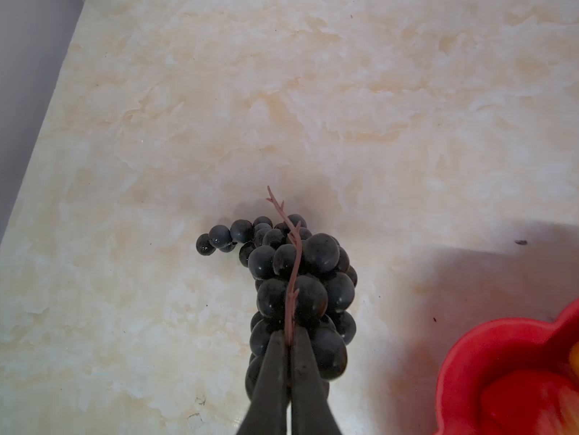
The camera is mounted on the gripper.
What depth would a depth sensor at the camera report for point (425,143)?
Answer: 22.0 cm
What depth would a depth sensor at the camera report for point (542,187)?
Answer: 20.0 cm
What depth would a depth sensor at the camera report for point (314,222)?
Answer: 22.4 cm
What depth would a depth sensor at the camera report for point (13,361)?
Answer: 25.2 cm
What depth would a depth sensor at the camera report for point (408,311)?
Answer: 20.2 cm
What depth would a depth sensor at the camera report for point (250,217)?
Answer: 23.4 cm
